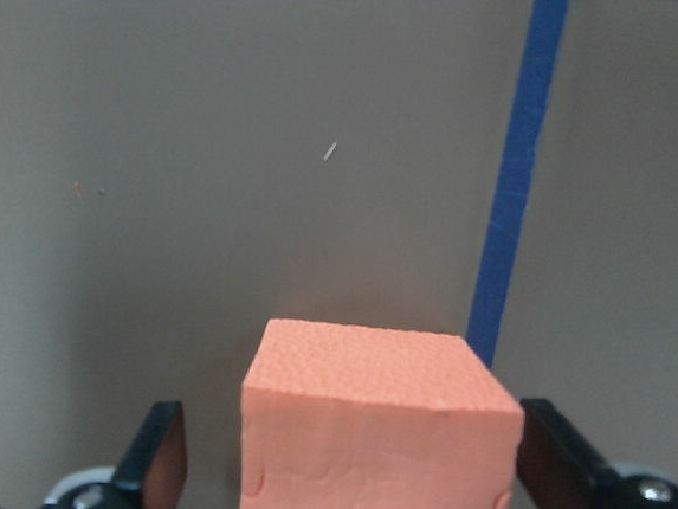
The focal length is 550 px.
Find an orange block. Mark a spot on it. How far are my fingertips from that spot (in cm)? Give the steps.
Where the fingertips would meet: pixel (348, 416), depth ≈ 15.9 cm
Orange block: pixel (382, 432), depth ≈ 11.5 cm
Forward = object depth − fingertip depth = 11.5 − 15.9 = -4.4 cm
Right of the fingertips ≈ 0.4 cm
Down from the fingertips ≈ -0.8 cm
Straight-line distance = √(forward² + right² + down²) = √((-4.4)² + 0.4² + (-0.8)²) = 4.5 cm
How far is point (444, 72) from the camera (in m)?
0.160
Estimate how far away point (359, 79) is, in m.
0.161
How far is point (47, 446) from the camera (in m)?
0.183
